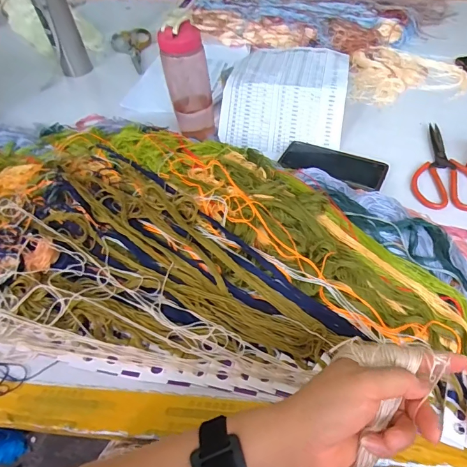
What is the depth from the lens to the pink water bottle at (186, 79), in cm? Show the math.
Edges: (181, 23), (206, 139)
Real span across the line of sight ≈ 19.2 cm
Span in the image = √((206 − 181)² + (139 − 23)²) = 119 px
Focal length ≈ 390 px
Depth = focal length × real span ÷ span in the image = 390 × 19.2 ÷ 119 = 62.9 cm
